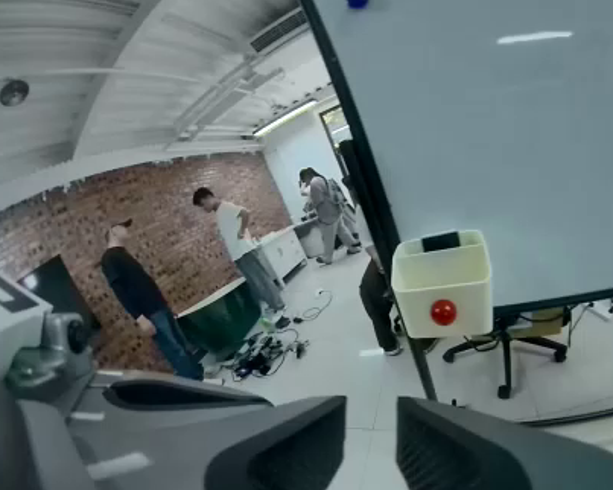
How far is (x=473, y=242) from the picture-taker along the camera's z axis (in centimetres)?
25.7

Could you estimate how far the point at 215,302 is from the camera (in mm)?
2322

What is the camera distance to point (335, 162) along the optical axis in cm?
371.9

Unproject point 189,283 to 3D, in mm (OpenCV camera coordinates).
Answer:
(-1397, 416, 2691)

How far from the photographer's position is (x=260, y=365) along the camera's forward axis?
1836 millimetres

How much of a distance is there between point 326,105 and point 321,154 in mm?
774

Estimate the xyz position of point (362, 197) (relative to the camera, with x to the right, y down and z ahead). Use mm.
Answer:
(76, -68, 315)

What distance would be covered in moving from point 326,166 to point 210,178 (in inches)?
69.38

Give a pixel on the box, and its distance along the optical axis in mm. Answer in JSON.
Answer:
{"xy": [443, 291], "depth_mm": 216}

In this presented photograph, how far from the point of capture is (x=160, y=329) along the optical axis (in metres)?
1.822

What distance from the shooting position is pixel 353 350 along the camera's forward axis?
154.0 cm

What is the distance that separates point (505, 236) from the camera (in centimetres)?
23.4

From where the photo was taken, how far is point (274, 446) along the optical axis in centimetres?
5.6

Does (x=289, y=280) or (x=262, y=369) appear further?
(x=289, y=280)

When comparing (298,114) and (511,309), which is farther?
(298,114)

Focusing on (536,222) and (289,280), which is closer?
(536,222)

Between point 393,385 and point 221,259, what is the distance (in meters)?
2.664

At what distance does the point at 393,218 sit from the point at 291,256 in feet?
11.155
